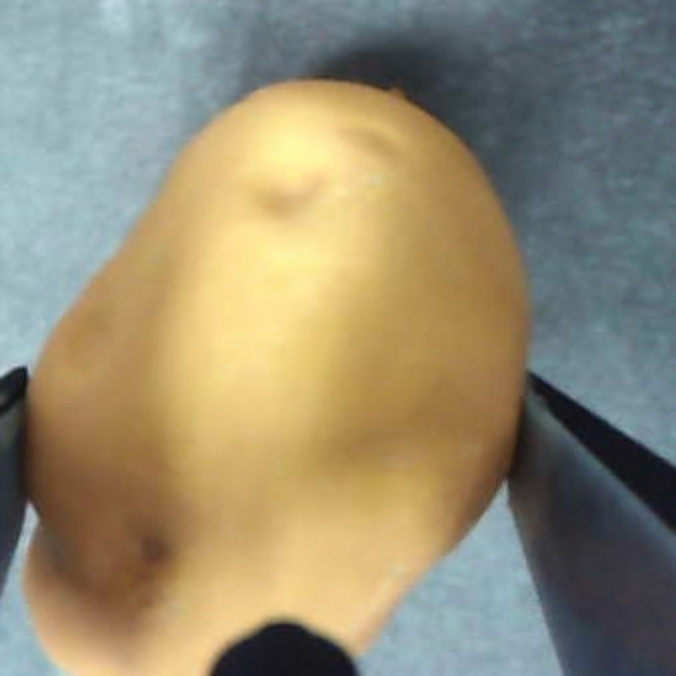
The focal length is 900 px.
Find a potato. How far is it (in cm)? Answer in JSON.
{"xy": [275, 401], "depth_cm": 9.4}
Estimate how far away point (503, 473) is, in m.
0.111
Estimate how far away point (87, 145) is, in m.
0.168
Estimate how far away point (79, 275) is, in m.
0.170
